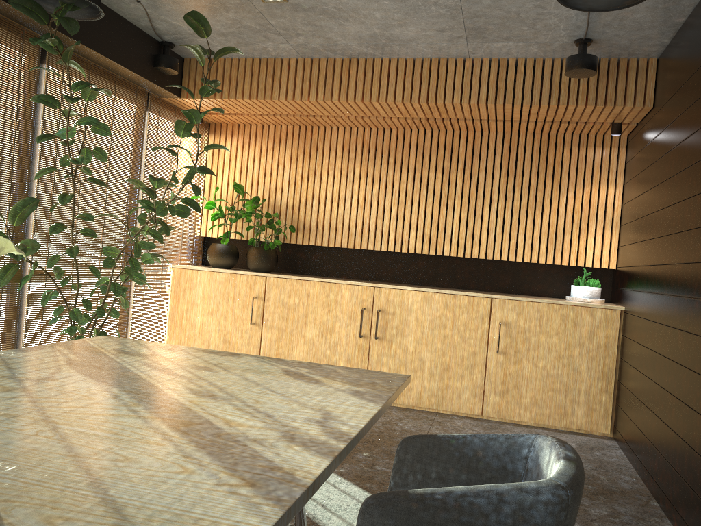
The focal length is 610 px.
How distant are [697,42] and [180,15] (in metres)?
4.08

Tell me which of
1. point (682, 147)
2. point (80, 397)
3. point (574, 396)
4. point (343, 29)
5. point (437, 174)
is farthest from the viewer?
point (437, 174)

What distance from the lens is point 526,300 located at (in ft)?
19.9

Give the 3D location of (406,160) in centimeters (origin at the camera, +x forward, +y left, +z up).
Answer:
(701, -65, 118)

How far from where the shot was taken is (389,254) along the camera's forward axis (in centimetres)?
725

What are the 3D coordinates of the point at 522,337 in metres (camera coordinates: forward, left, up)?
(6.08, -1.72, -0.75)

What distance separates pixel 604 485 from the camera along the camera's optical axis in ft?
14.7

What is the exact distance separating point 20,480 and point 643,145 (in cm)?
573

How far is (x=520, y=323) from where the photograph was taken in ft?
20.0

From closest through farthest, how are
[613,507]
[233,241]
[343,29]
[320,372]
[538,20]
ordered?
[320,372] < [613,507] < [538,20] < [343,29] < [233,241]

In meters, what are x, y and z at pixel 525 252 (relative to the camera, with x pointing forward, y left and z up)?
(6.67, -1.92, 0.12)

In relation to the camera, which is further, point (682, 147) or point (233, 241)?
point (233, 241)

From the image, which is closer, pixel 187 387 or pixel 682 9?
pixel 187 387

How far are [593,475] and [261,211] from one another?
466cm

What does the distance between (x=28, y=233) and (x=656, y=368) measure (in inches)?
197

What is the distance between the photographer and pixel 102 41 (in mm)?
5204

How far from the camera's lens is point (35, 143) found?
4.93 meters

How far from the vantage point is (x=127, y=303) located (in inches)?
219

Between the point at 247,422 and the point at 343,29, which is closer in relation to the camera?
the point at 247,422

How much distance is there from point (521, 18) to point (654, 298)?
2.43 m

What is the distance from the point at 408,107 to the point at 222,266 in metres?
2.82

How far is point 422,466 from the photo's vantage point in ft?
7.56

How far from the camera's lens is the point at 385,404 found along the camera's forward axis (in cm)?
244
